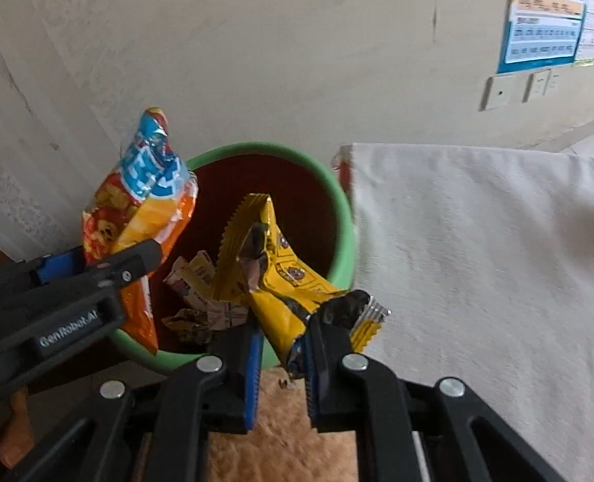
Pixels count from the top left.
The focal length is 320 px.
From the lens, the yellow wrapper at (285, 291) is about 10.3 cm away.
The camera is separated from the tan furry cushion at (279, 466) by 11.5 cm.
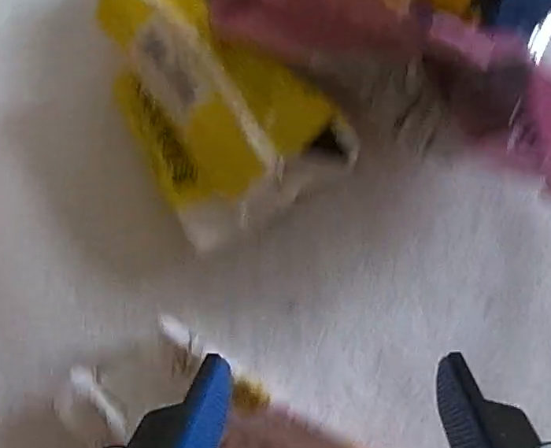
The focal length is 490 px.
From the lens, the white-clothed tabletop at (416, 284) is about 15.5 cm away.
The camera is separated from point (251, 343) by 15.7 cm.
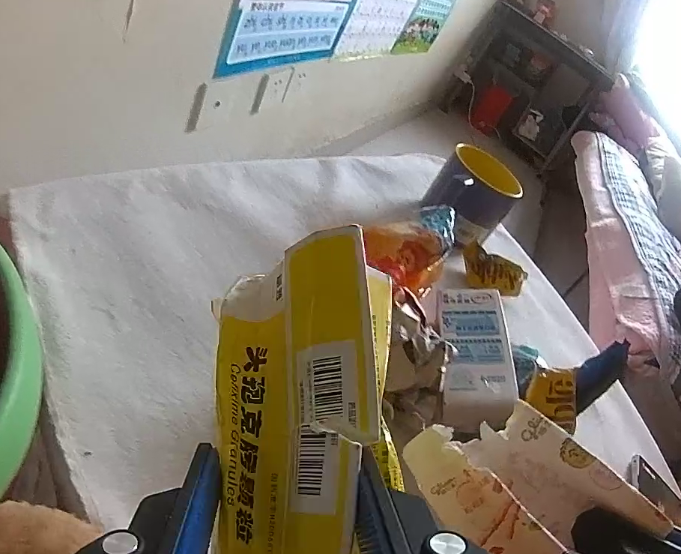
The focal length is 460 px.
From the lens, the flattened yellow box at (284, 441) is about 10.6 cm away.
The camera is separated from point (627, 510) by 12.7 cm.
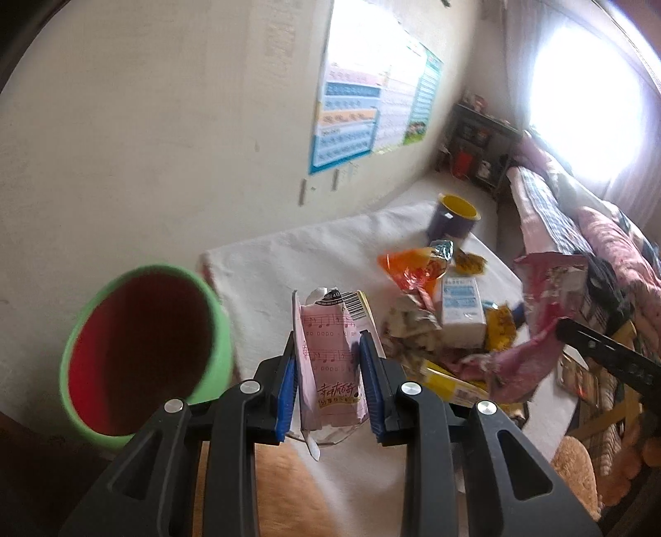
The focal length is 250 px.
From the lens, the flattened pink drink carton at (326, 326) is about 11.2 cm away.
The camera is separated from the green bin at (145, 273) by 27.0 cm.
